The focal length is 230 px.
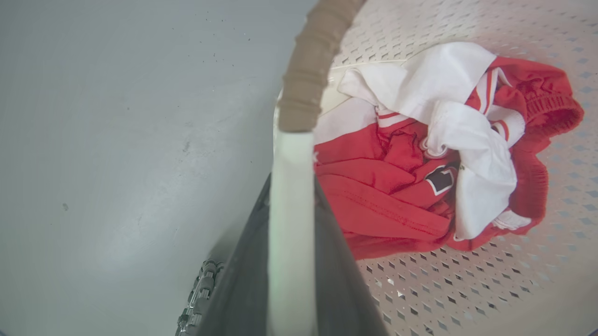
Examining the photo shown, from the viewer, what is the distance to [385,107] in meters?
0.219

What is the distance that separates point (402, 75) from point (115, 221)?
31.4cm

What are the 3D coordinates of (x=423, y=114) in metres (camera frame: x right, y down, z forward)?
(0.113, -0.043, 0.204)

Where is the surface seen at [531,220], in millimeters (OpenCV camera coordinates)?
(221, 56, 204)

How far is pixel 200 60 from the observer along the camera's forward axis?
213 millimetres

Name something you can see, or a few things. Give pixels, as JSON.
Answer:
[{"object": "white side handle", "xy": [290, 164]}]

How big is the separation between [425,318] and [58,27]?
1.373ft

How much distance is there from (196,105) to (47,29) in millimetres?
145

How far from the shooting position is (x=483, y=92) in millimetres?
202

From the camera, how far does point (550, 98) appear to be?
19.1 centimetres

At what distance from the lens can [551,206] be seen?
0.735 ft

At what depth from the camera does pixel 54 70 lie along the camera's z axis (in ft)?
0.640

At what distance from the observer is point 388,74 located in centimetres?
21.4

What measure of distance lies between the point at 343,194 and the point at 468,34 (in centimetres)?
17.2

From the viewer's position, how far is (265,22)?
8.51 inches
